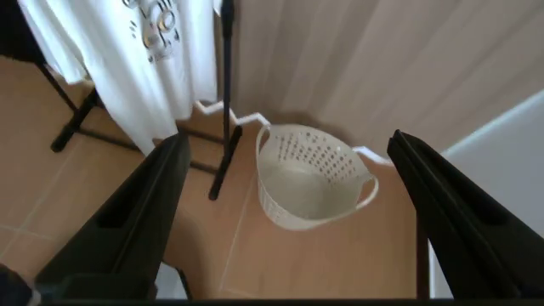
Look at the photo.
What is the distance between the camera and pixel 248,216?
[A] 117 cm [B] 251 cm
A
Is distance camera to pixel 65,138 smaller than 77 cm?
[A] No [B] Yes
A
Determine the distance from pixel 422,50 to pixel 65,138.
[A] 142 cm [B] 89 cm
A
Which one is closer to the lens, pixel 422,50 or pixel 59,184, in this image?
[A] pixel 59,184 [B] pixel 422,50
B
